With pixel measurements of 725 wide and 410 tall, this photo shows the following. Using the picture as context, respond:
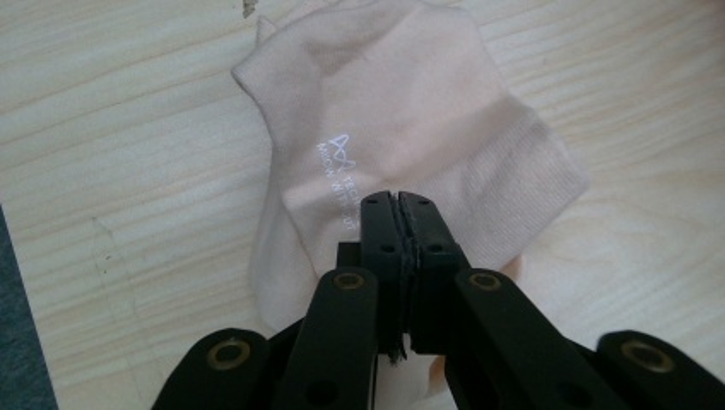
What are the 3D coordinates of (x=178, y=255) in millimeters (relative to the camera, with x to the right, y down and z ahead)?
(-68, 18, 136)

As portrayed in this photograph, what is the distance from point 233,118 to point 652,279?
17.2 cm

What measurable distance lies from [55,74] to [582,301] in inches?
8.63

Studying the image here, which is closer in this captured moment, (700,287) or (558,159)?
(558,159)

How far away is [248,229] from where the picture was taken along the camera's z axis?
0.452 ft

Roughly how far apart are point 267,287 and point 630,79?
0.161 metres

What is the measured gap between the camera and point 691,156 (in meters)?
0.147

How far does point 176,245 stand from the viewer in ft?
0.447

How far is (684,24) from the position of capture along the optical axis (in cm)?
15.2

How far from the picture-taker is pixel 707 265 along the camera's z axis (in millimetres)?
142

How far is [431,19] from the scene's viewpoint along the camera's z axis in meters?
0.106

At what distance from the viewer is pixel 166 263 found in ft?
0.444

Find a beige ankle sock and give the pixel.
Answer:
(402, 110)

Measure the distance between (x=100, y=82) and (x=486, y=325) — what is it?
161mm

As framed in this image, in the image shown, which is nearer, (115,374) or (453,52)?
(453,52)

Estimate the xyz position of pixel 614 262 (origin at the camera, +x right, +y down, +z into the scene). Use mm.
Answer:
(97, 22, 141)

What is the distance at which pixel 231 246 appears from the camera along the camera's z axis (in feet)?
0.449
